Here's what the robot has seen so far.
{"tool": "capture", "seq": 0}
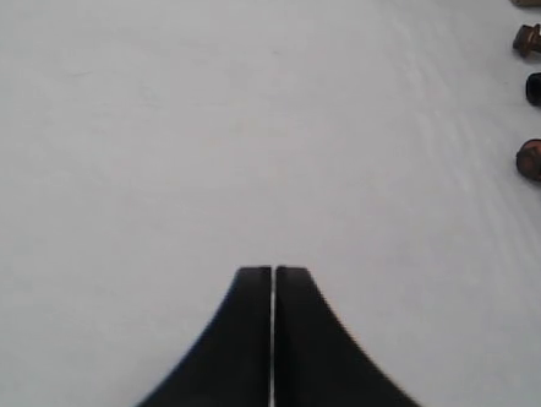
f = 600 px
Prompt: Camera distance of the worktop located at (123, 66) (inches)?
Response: 14.0 in.

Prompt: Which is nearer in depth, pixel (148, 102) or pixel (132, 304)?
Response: Pixel (132, 304).

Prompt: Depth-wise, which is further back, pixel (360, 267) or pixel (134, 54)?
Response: Pixel (134, 54).

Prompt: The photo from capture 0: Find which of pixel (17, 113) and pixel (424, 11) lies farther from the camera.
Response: Pixel (424, 11).

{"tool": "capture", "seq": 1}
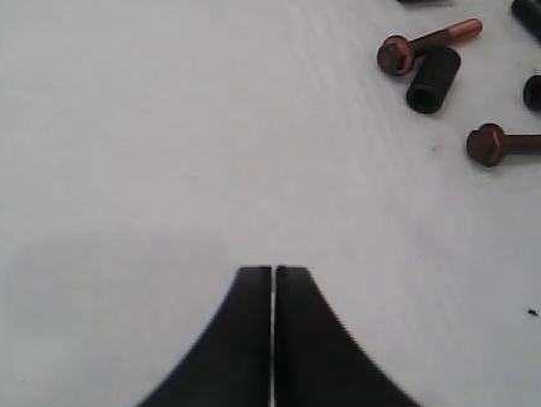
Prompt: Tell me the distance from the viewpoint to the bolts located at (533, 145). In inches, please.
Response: 11.7 in.

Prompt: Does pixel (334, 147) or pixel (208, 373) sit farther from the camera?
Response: Pixel (334, 147).

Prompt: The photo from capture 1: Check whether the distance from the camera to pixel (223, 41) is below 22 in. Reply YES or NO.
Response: YES.

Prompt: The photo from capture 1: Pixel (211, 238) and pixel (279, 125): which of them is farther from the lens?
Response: Pixel (279, 125).

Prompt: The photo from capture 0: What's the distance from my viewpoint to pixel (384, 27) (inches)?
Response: 15.5 in.

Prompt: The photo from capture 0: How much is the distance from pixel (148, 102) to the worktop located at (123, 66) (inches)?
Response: 1.5 in.

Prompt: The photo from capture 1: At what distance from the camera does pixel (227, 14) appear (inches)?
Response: 12.5 in.

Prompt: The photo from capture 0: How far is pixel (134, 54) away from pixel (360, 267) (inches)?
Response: 7.7 in.

